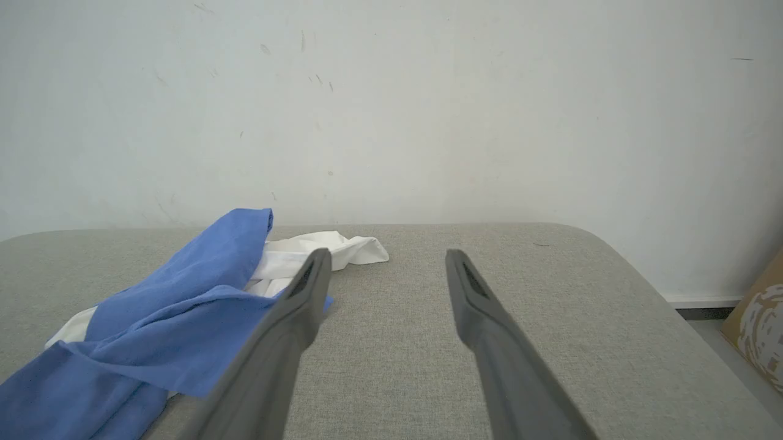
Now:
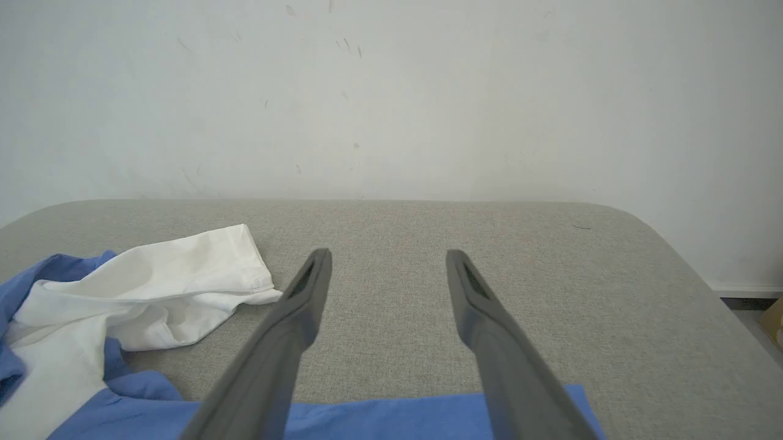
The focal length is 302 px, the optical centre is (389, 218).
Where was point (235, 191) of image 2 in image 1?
[209, 219]
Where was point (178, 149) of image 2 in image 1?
[151, 178]
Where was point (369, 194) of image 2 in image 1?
[344, 219]
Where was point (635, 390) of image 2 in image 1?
[591, 394]
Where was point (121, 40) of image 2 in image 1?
[98, 73]
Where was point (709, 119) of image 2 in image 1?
[653, 143]
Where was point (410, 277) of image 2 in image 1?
[379, 297]
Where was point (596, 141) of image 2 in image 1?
[553, 165]
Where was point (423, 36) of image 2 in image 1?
[390, 73]
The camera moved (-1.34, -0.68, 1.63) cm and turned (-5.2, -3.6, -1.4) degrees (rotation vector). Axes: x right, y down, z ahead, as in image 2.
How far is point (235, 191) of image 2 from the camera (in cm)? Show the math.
Match in image 1: (209, 219)
Lens distortion: small
Without the rotation = (209, 219) rotated by (5.2, 3.6, 1.4) degrees = (233, 188)
Disparity in y = 188 − 191 = -3 px, too small to triangulate
Depth ≈ 66.6 cm
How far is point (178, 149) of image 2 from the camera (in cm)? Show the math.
Match in image 1: (151, 178)
Lens distortion: small
Without the rotation = (151, 178) rotated by (5.2, 3.6, 1.4) degrees = (178, 147)
Disparity in y = 147 − 149 = -2 px, too small to triangulate
Depth ≈ 61.9 cm
